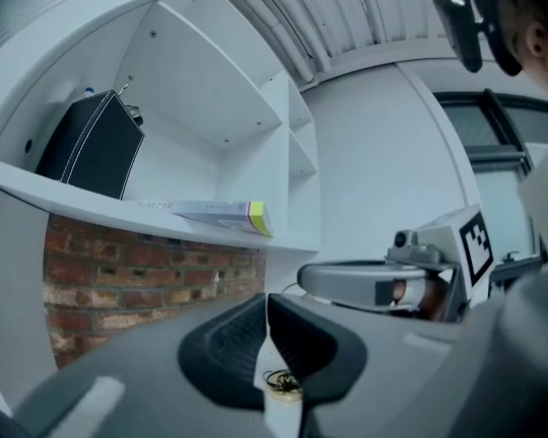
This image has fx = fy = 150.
The distance from the camera to the point at (292, 206) is 24.4 in.
From the lens, the point at (305, 159) is about 21.0 in away.
From where the picture was taken, the point at (402, 194) is about 26.4 in away.
Ranking the point at (262, 174) and the point at (389, 220) by depth, the farther comes out as the point at (389, 220).
Seen from the camera, the point at (211, 214) lies at a depth of 5.4 in.
The Euclidean distance from the point at (402, 194) to the point at (305, 159) measures 22.7 in.
